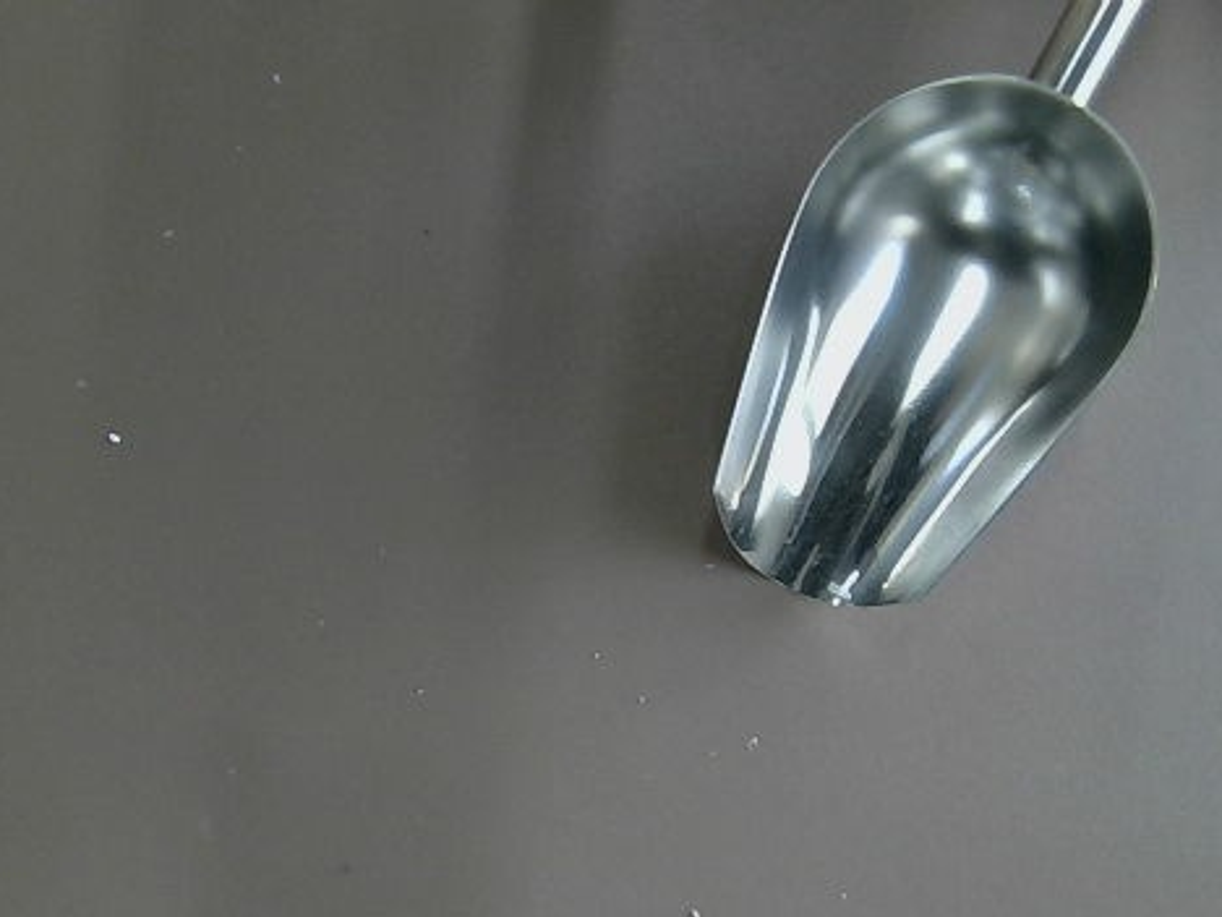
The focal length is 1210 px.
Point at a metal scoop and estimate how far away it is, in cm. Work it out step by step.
Location: (967, 262)
Opposite edges: (791, 229), (1118, 352)
Size in pixels = √((1118 - 791)² + (352 - 229)²) = 349 px
True size ≈ 9.5 cm
Distance = focal length × true size / size in pixels = 1210 × 9.5 / 349 = 32.9 cm
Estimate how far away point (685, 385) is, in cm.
36.6
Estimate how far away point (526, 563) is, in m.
0.365
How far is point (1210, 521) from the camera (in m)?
0.366
